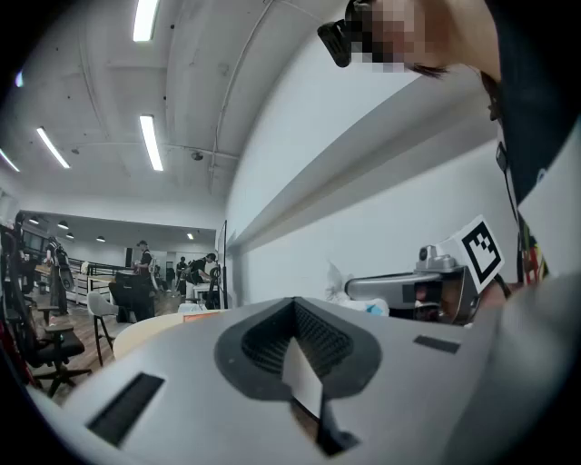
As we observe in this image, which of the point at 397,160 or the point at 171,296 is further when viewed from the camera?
the point at 171,296

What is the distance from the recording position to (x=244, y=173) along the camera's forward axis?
162.0cm

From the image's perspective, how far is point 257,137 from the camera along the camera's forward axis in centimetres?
132.9

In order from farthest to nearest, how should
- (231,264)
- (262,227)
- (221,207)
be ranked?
(221,207), (231,264), (262,227)

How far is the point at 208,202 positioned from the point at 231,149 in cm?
185.9

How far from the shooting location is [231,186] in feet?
9.042

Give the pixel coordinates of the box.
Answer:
(201, 316)

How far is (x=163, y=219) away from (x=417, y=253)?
4261 millimetres

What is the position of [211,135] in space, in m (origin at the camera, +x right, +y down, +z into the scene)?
(-1.399, -1.685, 1.889)

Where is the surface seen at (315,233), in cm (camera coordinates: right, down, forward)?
(12.4, 0.8, 69.7)

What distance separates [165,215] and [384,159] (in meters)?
4.175

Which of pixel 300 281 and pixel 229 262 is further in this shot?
pixel 229 262

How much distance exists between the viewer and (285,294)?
0.873 metres

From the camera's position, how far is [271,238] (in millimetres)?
1129

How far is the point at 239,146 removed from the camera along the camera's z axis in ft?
6.874

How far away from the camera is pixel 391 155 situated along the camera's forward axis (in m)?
0.387

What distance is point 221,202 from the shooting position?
3587 mm

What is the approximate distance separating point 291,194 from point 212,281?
1768 millimetres
